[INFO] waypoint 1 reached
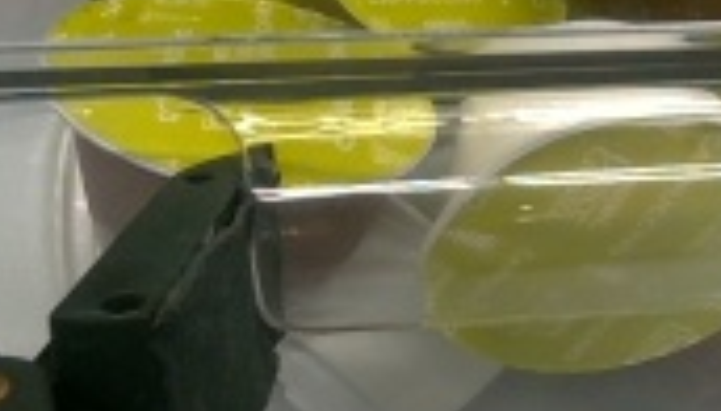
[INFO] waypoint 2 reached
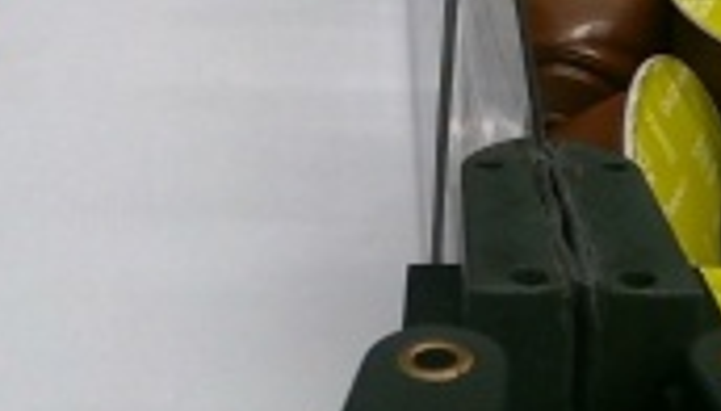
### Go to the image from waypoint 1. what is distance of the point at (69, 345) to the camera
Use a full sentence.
The camera is separated from the point at (69, 345) by 74 mm.

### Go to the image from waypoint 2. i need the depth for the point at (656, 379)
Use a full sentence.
Along the camera's viewing axis, the point at (656, 379) is 76 mm out.

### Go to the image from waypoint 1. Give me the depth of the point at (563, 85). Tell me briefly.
The depth of the point at (563, 85) is 97 mm.

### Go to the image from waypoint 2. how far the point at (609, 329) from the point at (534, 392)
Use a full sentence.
A straight line from the point at (609, 329) to the point at (534, 392) would be 9 mm long.

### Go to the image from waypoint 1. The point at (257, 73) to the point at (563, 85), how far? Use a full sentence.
A straight line from the point at (257, 73) to the point at (563, 85) would be 33 mm long.

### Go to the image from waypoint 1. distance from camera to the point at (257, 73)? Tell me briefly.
The depth of the point at (257, 73) is 95 mm.

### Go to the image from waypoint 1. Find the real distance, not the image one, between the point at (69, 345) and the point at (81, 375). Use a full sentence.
A straight line from the point at (69, 345) to the point at (81, 375) would be 3 mm long.

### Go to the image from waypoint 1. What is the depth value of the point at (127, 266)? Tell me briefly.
The depth of the point at (127, 266) is 81 mm.

